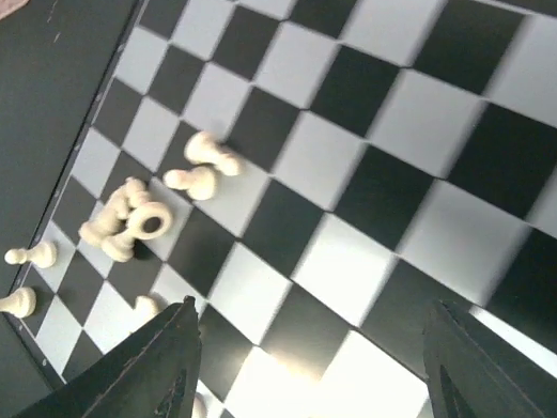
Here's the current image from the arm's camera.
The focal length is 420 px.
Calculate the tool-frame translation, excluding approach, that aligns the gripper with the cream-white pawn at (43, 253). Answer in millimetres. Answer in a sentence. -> It's 154 millimetres left and 73 millimetres down in the gripper's frame.
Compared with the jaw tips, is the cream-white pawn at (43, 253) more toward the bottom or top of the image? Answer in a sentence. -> The cream-white pawn at (43, 253) is closer to the top edge than the jaw tips.
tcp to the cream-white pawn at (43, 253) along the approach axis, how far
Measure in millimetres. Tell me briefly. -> 123 millimetres in the pointing direction.
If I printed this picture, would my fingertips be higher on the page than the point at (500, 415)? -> Yes.
